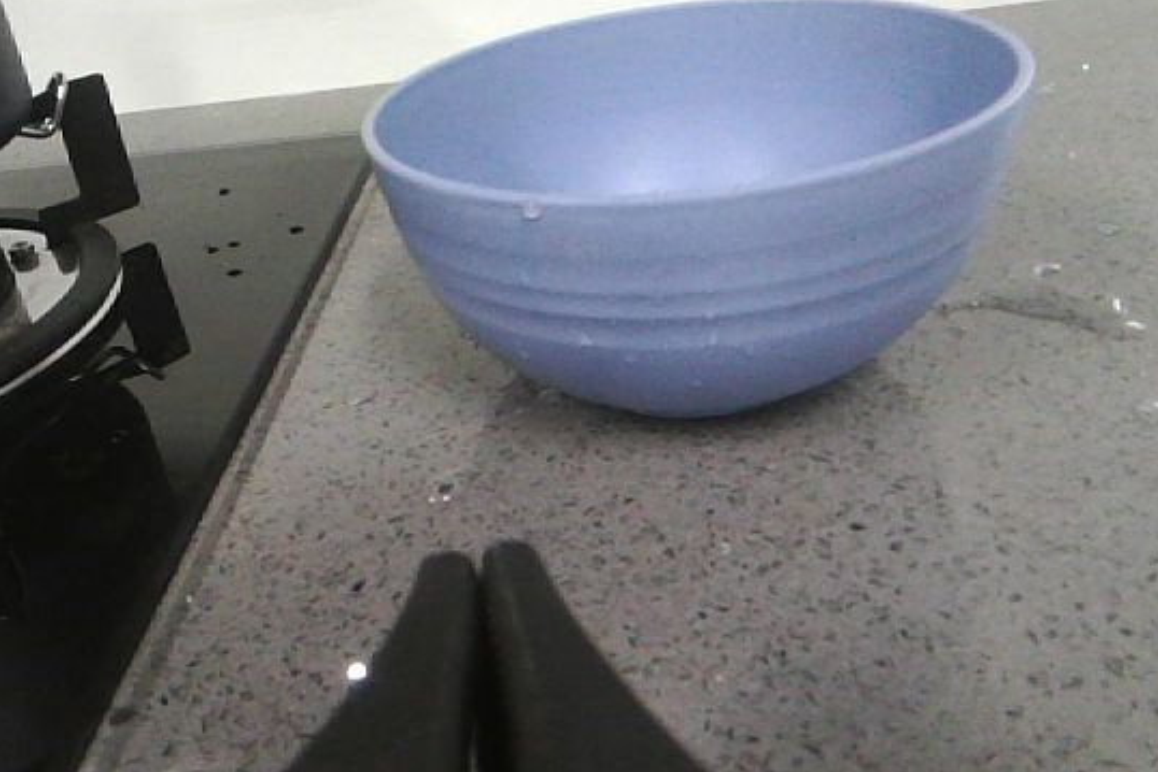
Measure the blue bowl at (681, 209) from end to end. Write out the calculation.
True size ~ 12.2 cm
Edge pixels: (404, 239), (1000, 179)
Size in the image = sqrt((1000 - 404)**2 + (239 - 179)**2) = 599 px
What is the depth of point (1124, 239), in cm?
30.2
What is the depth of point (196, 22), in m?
0.565
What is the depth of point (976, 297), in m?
0.285
